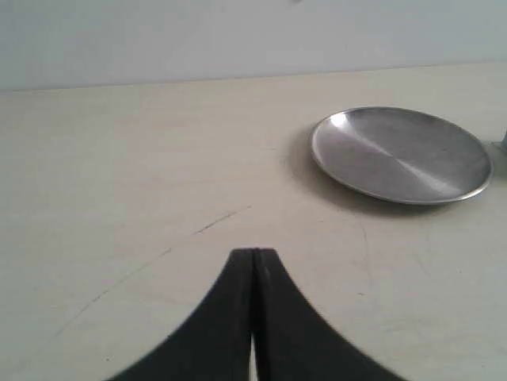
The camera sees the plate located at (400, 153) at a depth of 47 cm.
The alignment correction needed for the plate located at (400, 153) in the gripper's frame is 18 cm to the right and 7 cm down.
